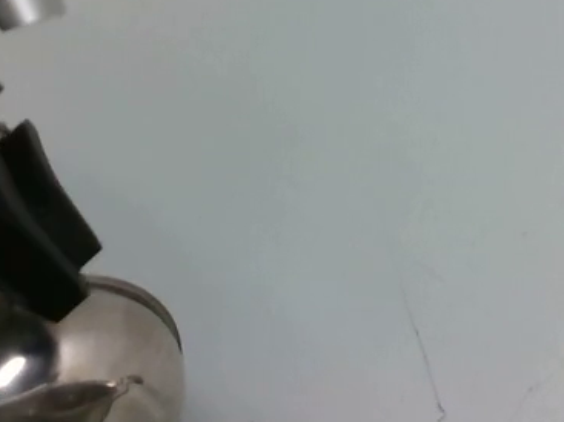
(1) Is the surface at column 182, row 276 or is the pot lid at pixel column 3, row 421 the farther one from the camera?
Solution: the surface at column 182, row 276
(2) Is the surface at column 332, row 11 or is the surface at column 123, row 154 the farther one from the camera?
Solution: the surface at column 123, row 154
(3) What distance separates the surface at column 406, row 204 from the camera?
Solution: 569mm
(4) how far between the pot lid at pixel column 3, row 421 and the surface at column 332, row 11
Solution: 308mm
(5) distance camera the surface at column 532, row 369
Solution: 550mm
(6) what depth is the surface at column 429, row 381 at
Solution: 587mm
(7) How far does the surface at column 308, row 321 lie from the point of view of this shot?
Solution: 625mm
